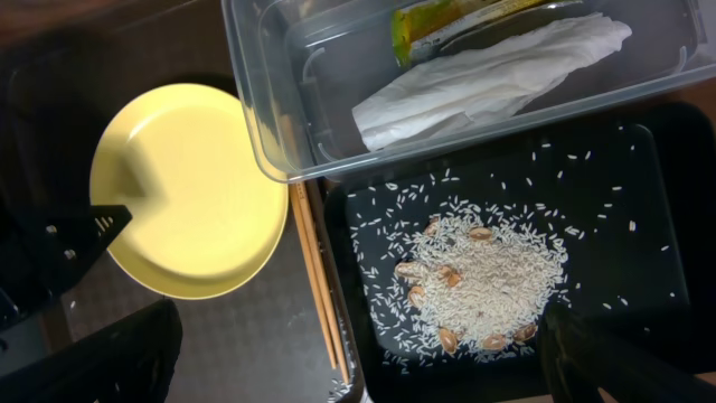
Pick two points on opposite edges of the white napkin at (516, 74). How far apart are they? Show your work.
Physical size ~ 19.3 cm
Opposite edges: (357, 124), (621, 42)
Apparent size = sqrt((621 - 357)**2 + (124 - 42)**2) = 276 px
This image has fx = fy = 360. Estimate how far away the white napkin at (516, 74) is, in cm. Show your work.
Distance = focal length * physical size / apparent size = 360 * 19.3 / 276 = 25.2 cm
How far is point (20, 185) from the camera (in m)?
0.357
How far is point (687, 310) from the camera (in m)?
0.279
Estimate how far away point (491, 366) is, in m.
0.302
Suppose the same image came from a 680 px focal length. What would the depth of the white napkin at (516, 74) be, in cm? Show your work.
Distance = focal length * physical size / apparent size = 680 * 19.3 / 276 = 47.6 cm
